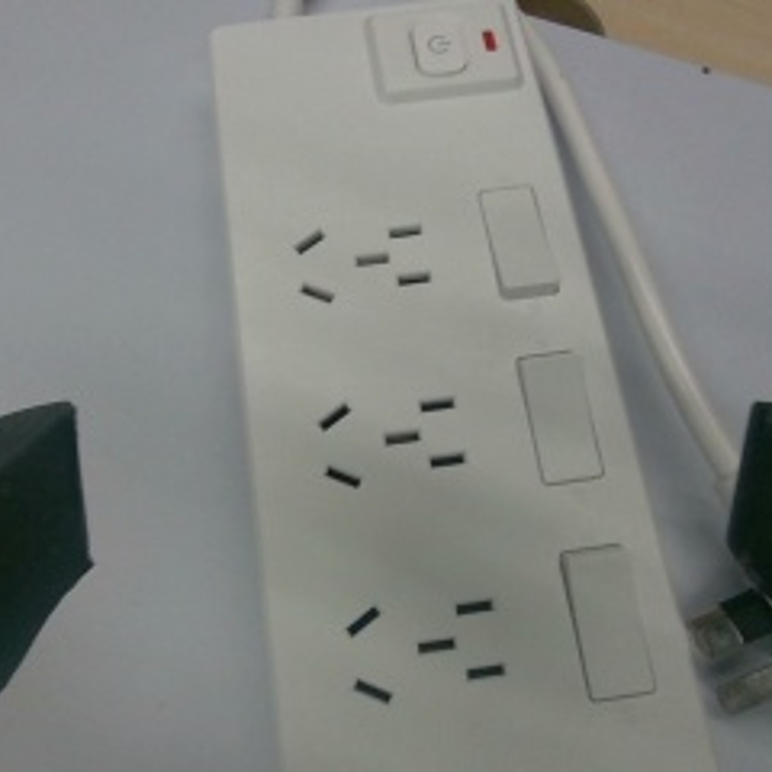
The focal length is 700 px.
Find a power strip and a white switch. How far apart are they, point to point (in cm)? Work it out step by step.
Power strip: pixel (480, 641), depth ~ 14.4 cm
White switch: pixel (439, 36), depth ~ 18.4 cm
Difference in the image plane ~ 14.5 cm
Depth difference = 18.4 - 14.4 = 4.0 cm
Distance = sqrt(difference in the image plane**2 + depth difference**2) = sqrt(14.5**2 + 4.0**2) = 15.0 cm
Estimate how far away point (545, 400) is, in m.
0.158
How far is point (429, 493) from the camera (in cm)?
15.3
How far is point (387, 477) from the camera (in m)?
0.154
